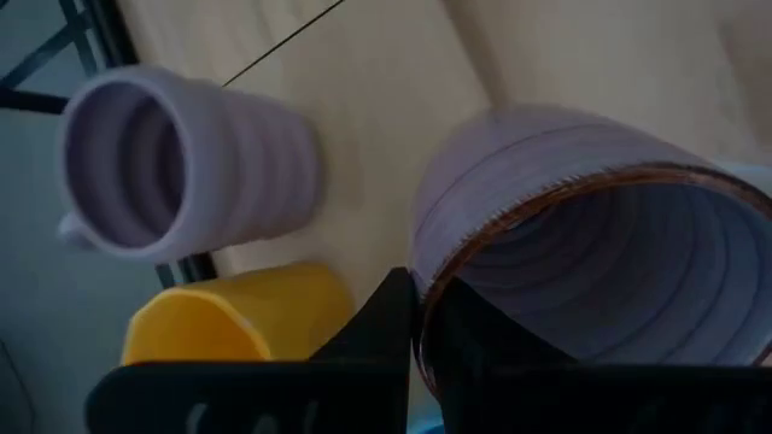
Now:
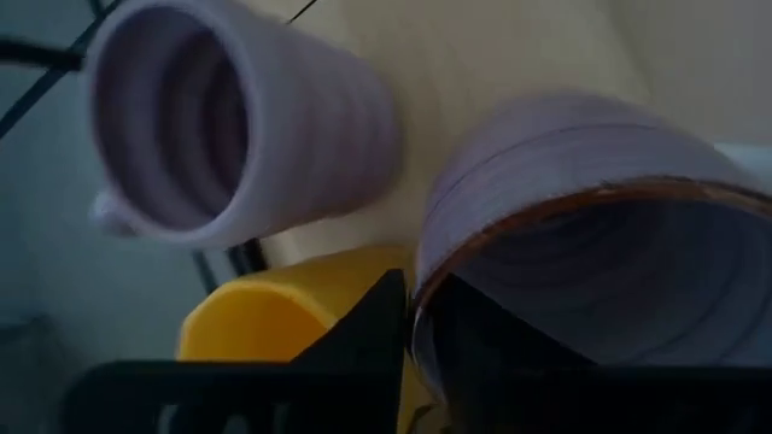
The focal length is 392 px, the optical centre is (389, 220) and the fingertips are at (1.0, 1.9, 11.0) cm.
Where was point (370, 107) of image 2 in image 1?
[295, 148]
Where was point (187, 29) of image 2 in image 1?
[135, 98]
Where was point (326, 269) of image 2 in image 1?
[260, 282]
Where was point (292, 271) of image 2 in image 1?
[230, 283]
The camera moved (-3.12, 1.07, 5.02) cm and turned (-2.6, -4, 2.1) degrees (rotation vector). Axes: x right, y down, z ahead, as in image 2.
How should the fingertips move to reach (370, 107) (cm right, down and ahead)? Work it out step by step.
In image 1: (295, 148)
Lens distortion: small
Corrected for the turn = (295, 148) rotated by (2.6, 4, -2.1) degrees = (320, 134)
Shift in x = 320 − 370 = -50 px
Pixels from centre = 320 − 389 = -69 px
Depth = (focal length × move right − pixels from centre × move ahead) ÷ shift = (392 × (-3.12) − (-69) × 5.02) ÷ (-50) = (-1223.04 − (-346.38)) ÷ (-50) = -876.66 ÷ (-50) = 17.5 cm
Right of the camera = (x − centre x) × depth ÷ focal length = (370 − 389) × 17.5 ÷ 392 = -0.8 cm
Down from the camera = (y − centre y) × depth ÷ focal length = (107 − 220) × 17.5 ÷ 392 = -5.0 cm
From the fingertips = (right, down, depth) − fingertips = (-0.8, -5.0, 17.5) − (1.0, 1.9, 11.0) = (-1.8, -6.9, 6.5) cm
Between the fingers? no
